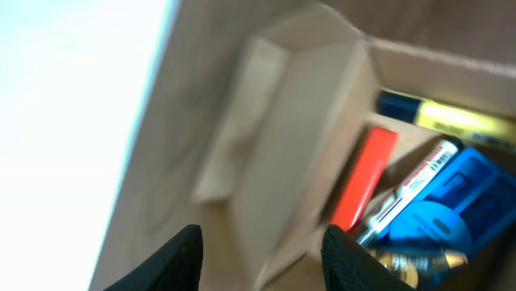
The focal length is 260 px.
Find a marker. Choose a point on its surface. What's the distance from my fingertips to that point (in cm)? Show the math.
Where the fingertips would meet: at (257, 238), depth ~ 9.5 cm
Marker: at (480, 128), depth ~ 19.4 cm
Forward = object depth - fingertip depth = 19.4 - 9.5 = 9.9 cm
Right of the fingertips ~ 16.6 cm
Down from the fingertips ~ -4.6 cm
Straight-line distance = sqrt(forward**2 + right**2 + down**2) = sqrt(9.9**2 + 16.6**2 + (-4.6)**2) = 19.9 cm
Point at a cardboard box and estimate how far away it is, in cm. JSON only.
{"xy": [318, 69], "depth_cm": 21.2}
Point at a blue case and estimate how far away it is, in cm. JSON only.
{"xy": [459, 213], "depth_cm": 19.8}
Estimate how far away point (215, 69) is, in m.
0.358
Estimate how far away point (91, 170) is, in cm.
39.5
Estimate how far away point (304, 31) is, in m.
0.211
